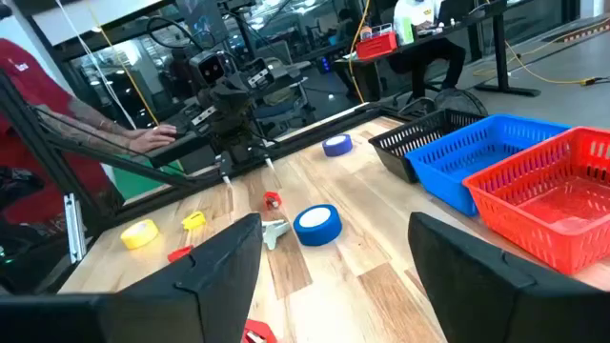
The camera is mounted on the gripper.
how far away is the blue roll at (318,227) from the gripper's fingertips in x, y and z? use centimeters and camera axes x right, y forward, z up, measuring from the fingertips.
(0.0, 28.0, -4.9)

